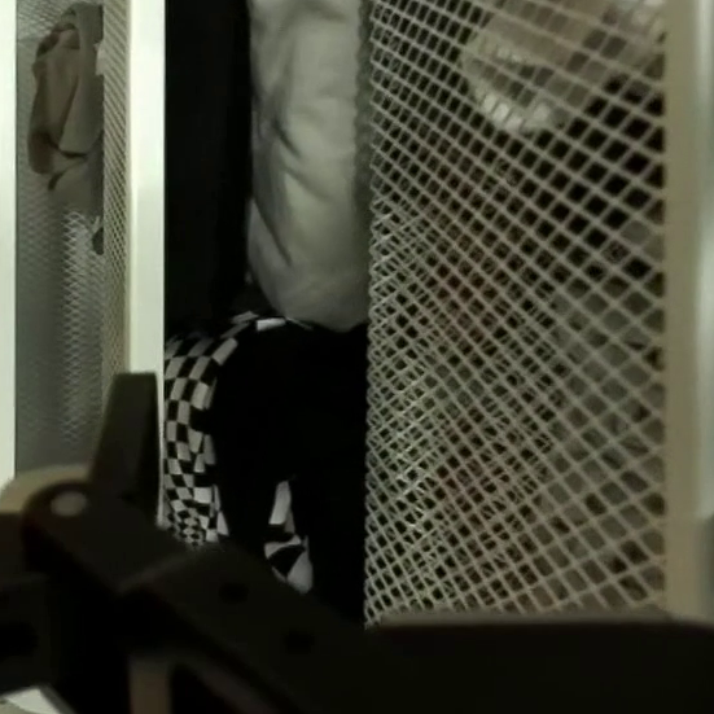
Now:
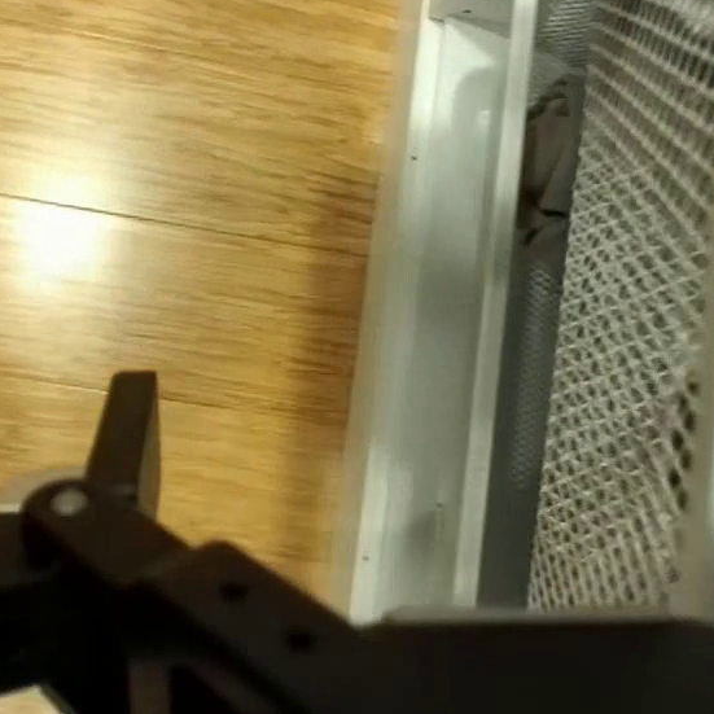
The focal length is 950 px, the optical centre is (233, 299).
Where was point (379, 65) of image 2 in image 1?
out of view
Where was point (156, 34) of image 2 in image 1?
out of view
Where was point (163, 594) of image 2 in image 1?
on the gripper
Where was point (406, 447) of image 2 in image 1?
out of view
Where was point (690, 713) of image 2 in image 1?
on the gripper
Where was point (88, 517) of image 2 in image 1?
on the gripper
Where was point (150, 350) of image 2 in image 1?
out of view
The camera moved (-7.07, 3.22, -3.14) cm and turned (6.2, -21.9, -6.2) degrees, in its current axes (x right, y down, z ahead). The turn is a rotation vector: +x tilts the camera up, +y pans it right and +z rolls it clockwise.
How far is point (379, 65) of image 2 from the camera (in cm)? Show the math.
In image 1: out of view, so can't triangulate
Depth ≈ 78.2 cm
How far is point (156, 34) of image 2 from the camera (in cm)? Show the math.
In image 1: out of view, so can't triangulate
Depth ≈ 75.9 cm
